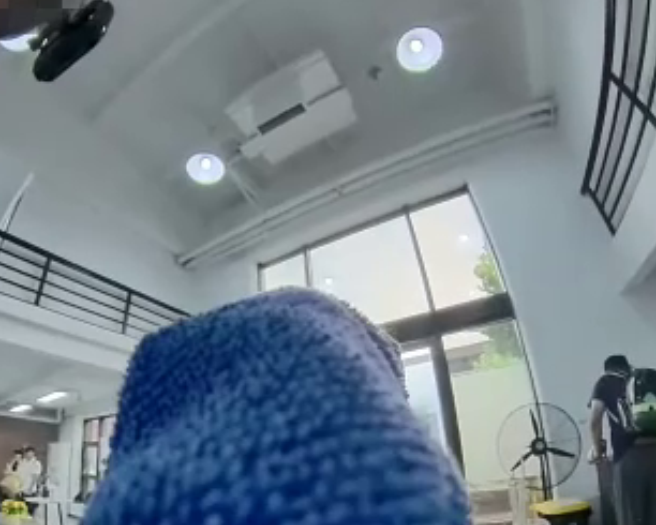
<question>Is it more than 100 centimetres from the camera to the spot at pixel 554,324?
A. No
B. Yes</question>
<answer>B</answer>
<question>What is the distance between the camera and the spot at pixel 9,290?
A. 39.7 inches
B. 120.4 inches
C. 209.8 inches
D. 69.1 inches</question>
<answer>B</answer>
